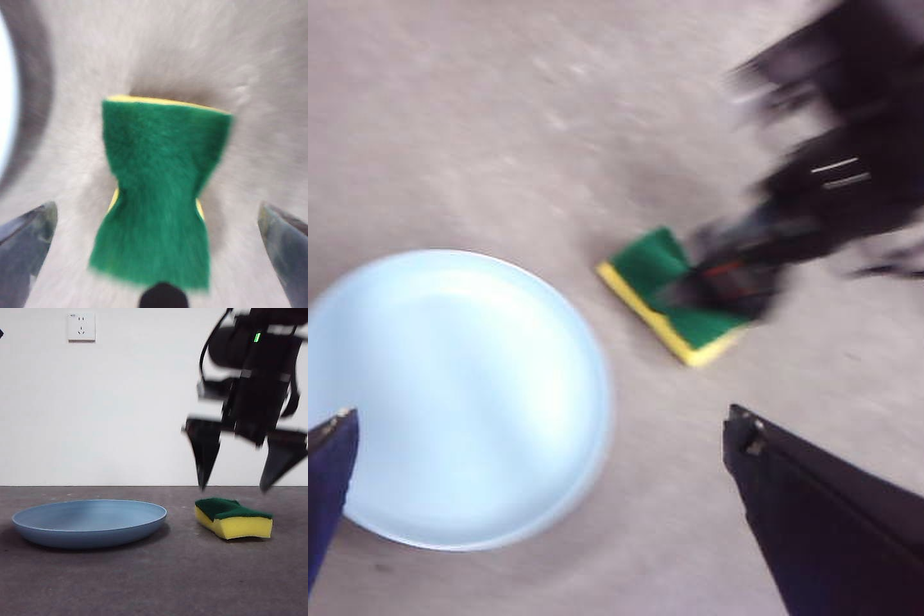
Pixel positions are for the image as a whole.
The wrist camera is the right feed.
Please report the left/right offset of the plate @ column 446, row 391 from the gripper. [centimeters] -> left by 6.3 cm
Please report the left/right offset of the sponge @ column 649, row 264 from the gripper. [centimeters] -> right by 8.2 cm
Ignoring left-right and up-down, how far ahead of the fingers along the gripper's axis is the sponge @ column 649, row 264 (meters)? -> 0.314 m
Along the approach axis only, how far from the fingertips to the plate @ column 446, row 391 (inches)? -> 8.8 in
